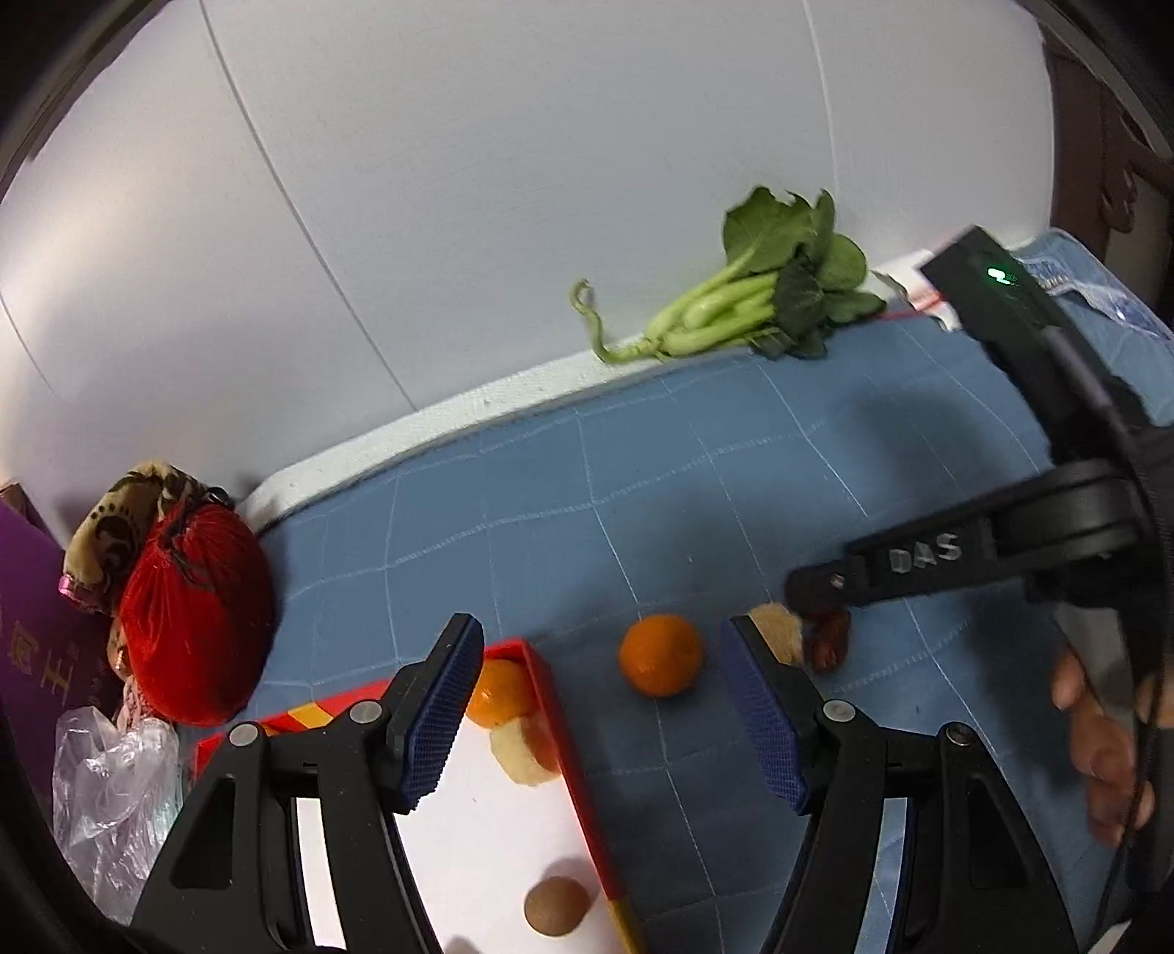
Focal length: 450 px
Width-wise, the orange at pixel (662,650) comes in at 3.4 cm.
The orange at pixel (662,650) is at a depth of 16.8 cm.
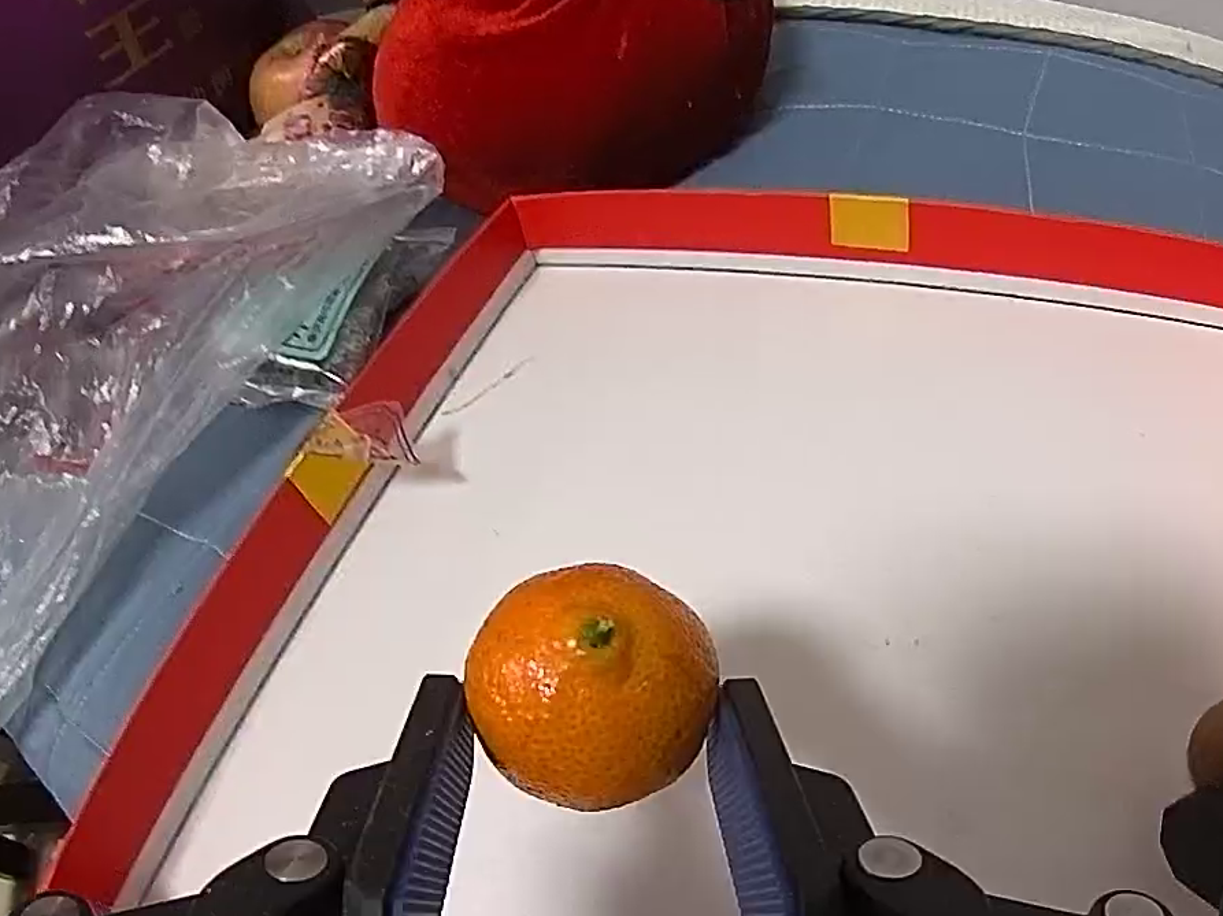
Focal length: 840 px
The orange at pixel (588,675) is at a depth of 10.2 cm.
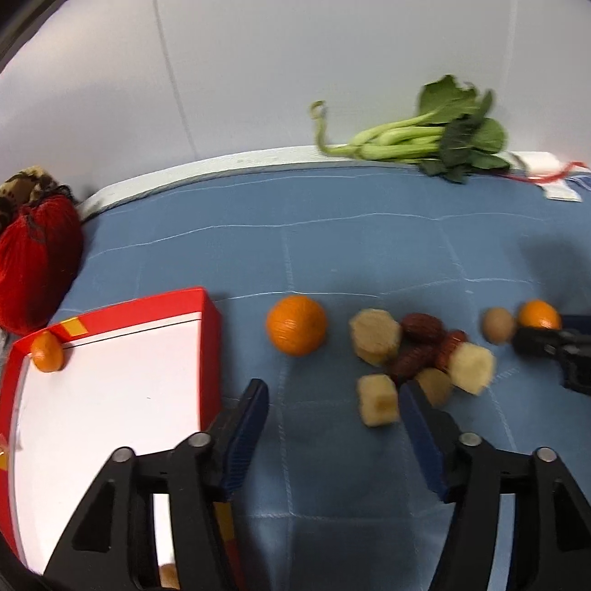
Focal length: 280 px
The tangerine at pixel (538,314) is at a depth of 14.7 cm.
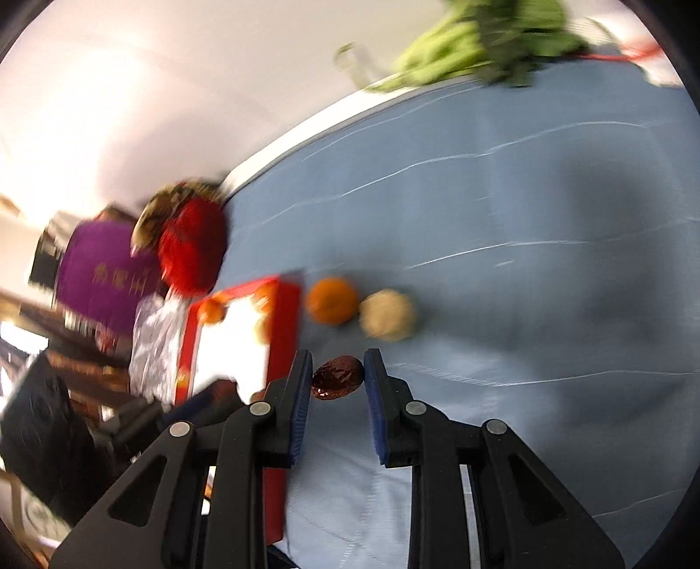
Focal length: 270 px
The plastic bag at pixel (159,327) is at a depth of 43.3 cm.
